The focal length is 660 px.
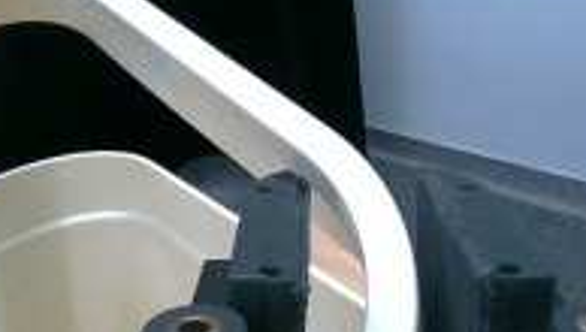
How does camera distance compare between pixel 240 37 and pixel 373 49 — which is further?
pixel 373 49

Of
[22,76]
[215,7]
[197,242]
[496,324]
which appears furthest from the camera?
[215,7]

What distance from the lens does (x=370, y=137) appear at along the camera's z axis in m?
2.073

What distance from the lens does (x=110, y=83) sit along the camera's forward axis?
154.0 centimetres

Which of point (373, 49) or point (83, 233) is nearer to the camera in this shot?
point (83, 233)

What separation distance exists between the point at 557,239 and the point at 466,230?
1.580 metres

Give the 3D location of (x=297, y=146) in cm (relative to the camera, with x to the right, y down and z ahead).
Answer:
(0.1, -0.3, 11.7)

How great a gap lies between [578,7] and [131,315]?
1.432 m

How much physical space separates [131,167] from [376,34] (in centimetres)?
173.7

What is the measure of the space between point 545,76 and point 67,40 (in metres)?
1.098

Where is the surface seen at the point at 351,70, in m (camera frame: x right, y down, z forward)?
(0.150, -0.240, 1.666)

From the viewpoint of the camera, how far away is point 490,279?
0.073m

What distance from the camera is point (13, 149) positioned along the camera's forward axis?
4.664 ft

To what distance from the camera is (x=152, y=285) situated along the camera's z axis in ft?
0.729

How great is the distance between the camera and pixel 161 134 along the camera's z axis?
167.7 cm

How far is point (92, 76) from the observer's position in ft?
4.935

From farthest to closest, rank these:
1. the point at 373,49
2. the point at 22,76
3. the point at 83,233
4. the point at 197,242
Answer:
the point at 373,49 > the point at 22,76 > the point at 83,233 > the point at 197,242

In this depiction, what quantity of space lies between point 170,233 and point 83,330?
55mm

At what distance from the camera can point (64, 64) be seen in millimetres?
1452

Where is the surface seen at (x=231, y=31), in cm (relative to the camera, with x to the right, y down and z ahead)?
(-15.6, -34.0, 167.7)

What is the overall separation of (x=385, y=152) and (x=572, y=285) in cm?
78.6

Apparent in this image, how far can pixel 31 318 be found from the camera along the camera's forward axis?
0.732 ft

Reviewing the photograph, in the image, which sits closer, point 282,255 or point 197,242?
point 282,255
